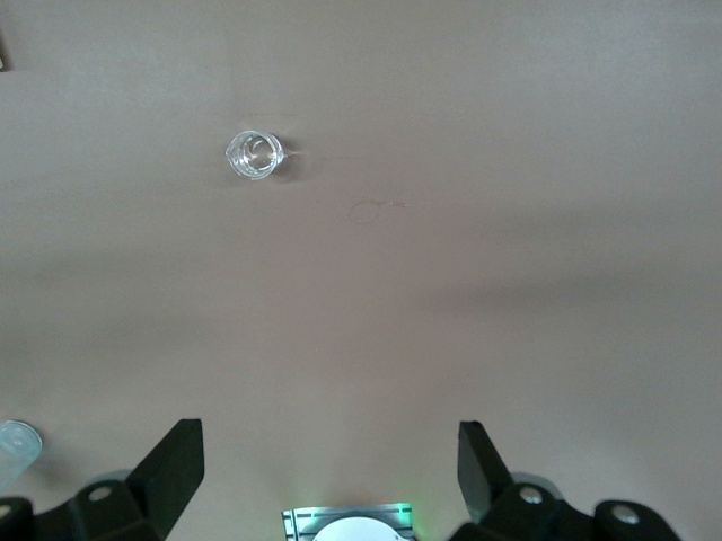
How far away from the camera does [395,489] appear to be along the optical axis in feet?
2.13

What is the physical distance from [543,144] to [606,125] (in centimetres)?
7.3

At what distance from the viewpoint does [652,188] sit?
51.1 cm

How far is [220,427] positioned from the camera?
2.006 ft

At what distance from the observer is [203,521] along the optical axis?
0.66 metres

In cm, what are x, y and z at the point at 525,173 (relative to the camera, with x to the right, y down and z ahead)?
(18.7, -11.5, 50.4)

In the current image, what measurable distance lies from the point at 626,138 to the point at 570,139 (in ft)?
0.21

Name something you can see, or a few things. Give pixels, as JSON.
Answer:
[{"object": "glass cup", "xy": [254, 154]}]

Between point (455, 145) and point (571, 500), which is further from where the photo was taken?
point (571, 500)

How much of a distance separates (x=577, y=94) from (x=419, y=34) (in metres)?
0.19

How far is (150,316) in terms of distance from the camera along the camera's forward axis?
557 millimetres

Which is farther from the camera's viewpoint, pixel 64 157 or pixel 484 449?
pixel 64 157

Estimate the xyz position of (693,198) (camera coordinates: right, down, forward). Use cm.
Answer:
(39.3, -8.8, 51.5)

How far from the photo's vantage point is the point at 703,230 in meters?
0.53

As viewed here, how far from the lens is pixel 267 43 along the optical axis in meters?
0.46

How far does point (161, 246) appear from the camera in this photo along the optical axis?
52.8cm

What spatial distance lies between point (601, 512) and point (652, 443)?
668 mm

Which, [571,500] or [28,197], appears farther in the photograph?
[571,500]
